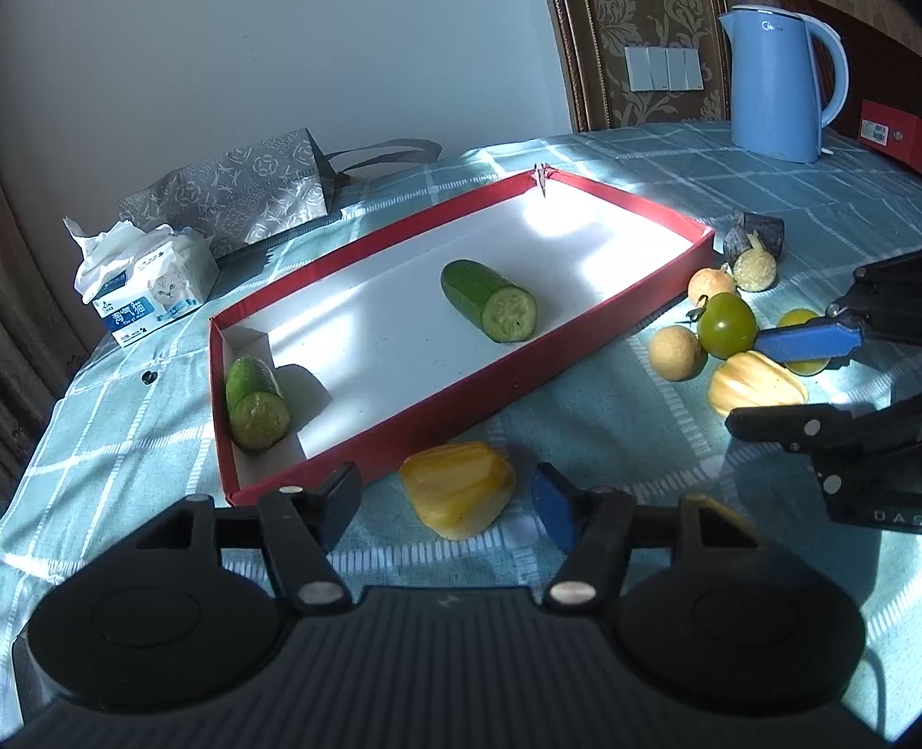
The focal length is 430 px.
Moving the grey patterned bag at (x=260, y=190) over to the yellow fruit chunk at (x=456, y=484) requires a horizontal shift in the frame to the right.
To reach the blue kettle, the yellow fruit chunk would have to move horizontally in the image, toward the right.
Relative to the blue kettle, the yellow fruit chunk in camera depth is closer.
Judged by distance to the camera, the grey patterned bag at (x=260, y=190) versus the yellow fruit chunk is farther.
